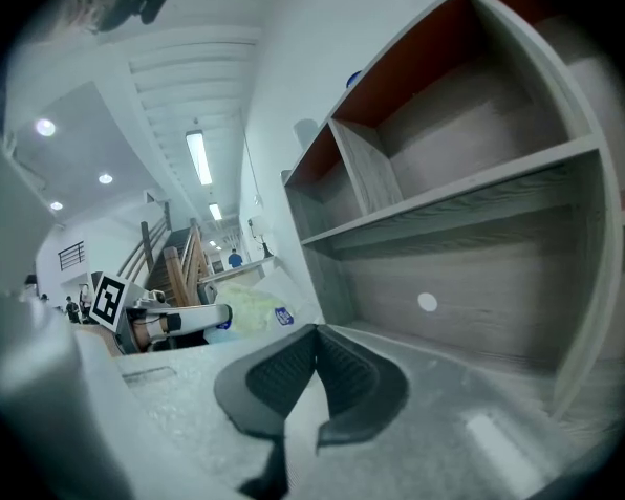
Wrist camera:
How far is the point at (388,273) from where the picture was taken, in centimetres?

Roughly 40 centimetres

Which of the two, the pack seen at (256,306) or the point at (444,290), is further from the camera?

The point at (444,290)

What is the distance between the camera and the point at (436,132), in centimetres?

Roughly 20 centimetres

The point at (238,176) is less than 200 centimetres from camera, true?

Nope

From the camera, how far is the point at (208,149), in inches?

Roughly 74 inches

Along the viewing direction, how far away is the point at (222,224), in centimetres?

Roughly 368 centimetres

